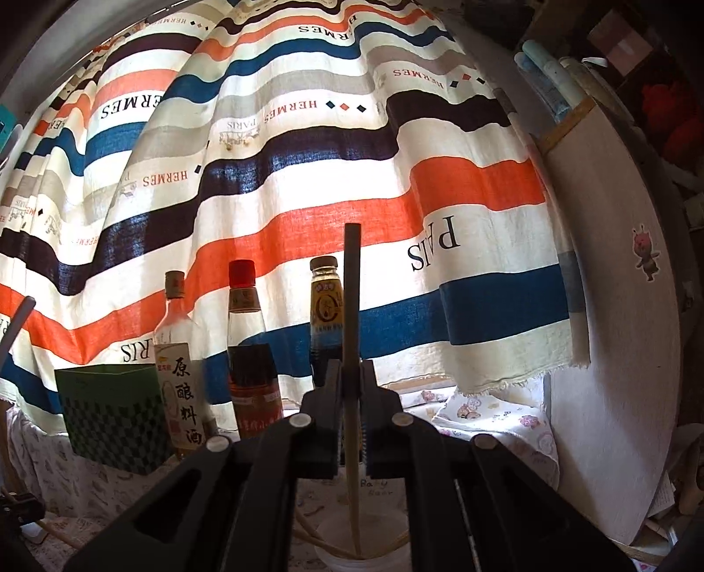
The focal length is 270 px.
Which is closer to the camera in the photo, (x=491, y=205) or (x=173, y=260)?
(x=491, y=205)

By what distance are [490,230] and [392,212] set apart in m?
0.14

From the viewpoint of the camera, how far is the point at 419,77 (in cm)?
29.2

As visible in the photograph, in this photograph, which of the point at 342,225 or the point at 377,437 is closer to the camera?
the point at 377,437

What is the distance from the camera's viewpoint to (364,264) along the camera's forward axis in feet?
1.12

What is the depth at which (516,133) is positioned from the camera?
0.830ft

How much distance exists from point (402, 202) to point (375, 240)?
0.234 ft

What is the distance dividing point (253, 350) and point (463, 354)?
0.23 metres

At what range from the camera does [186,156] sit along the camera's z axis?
0.36m

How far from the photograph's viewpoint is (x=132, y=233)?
300mm

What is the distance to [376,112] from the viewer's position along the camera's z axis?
36.7 centimetres

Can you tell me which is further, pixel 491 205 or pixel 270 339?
pixel 270 339

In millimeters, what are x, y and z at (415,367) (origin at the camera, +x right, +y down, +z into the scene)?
(88, 94, 346)

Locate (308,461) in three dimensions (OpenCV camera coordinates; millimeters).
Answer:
(-11, 44, 62)

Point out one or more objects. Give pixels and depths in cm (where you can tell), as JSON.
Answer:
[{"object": "chopstick", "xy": [352, 317], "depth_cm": 10.9}, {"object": "cup", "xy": [348, 542]}]

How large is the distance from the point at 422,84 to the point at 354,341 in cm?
38.3

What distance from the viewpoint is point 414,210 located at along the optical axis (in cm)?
34.2

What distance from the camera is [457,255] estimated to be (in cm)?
25.1
